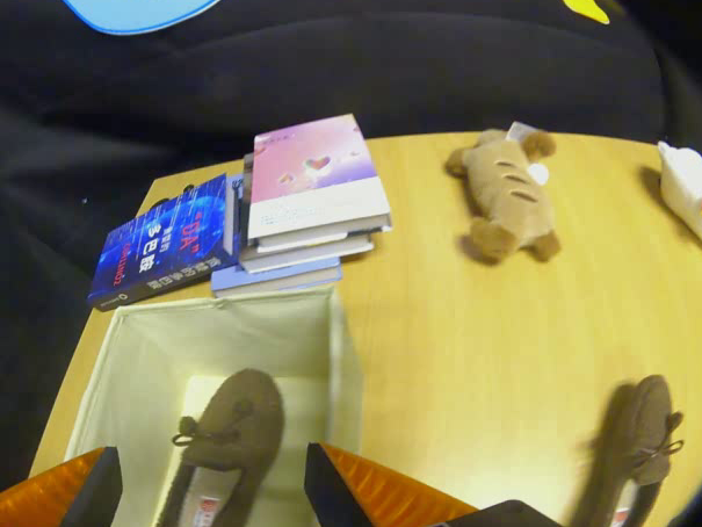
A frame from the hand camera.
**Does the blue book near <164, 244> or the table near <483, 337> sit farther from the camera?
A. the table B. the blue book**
B.

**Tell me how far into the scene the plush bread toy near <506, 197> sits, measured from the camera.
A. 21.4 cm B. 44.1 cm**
B.

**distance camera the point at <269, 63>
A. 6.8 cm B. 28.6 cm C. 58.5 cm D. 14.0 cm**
C.

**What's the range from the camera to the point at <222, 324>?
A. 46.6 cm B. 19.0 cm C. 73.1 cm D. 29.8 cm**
D.

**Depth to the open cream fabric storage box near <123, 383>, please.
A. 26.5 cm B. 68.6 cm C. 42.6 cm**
A.

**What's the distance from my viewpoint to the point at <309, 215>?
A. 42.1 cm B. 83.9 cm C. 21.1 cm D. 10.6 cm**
A.

